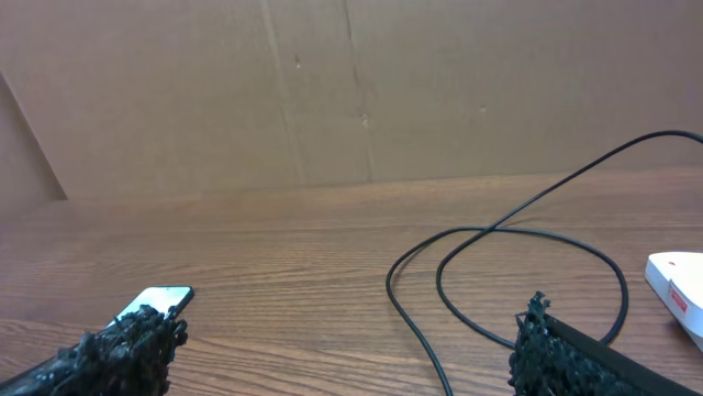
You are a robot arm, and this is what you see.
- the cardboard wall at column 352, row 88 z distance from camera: 0.599 m
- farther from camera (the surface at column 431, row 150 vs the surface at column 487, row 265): The surface at column 431, row 150
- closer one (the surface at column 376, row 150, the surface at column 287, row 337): The surface at column 287, row 337
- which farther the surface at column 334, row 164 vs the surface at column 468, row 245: The surface at column 334, row 164
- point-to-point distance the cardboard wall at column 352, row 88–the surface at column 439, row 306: 0.391 m
